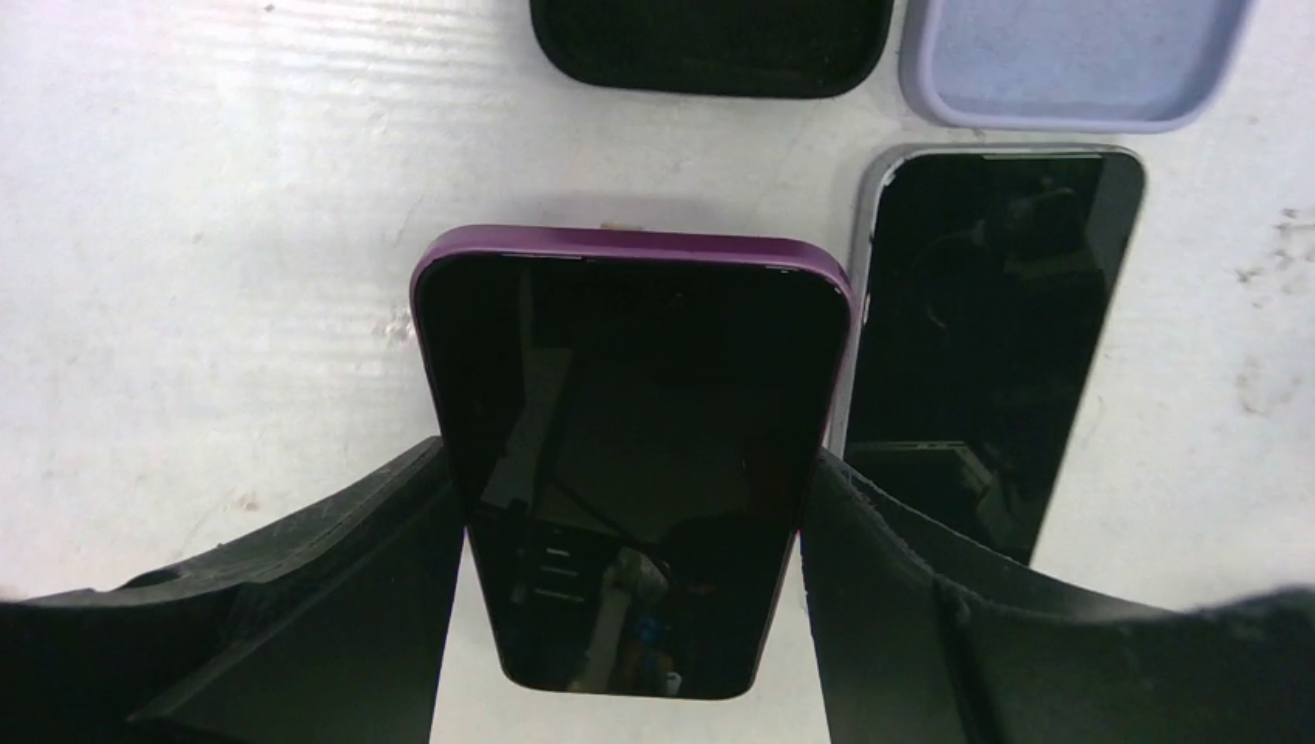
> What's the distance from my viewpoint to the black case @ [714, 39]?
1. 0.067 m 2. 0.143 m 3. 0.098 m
2. 0.143 m
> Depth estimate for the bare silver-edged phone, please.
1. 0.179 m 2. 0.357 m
1. 0.179 m
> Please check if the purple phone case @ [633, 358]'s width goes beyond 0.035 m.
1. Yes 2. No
1. Yes
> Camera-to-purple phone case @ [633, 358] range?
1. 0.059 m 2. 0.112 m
2. 0.112 m
